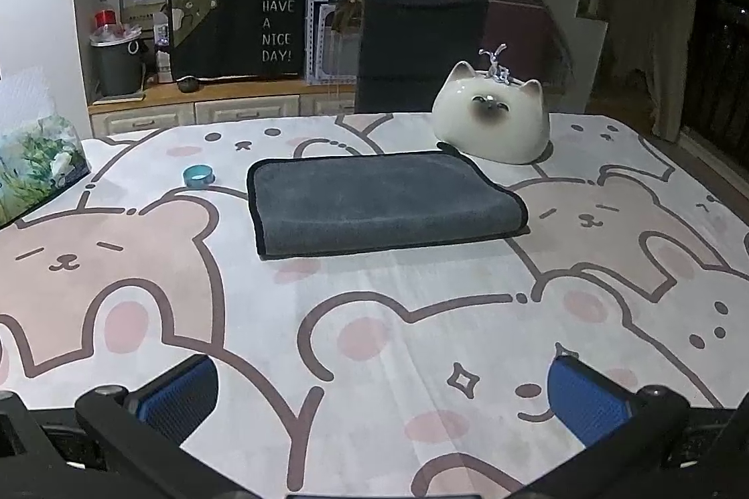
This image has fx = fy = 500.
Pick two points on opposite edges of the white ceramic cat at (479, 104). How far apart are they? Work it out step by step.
Real size ≈ 17.7 cm
Edges: (442, 84), (548, 141)
Apparent size = √((548 − 442)² + (141 − 84)²) = 120 px
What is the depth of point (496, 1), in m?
1.914
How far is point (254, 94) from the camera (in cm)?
213.7
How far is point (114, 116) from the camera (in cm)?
200.6
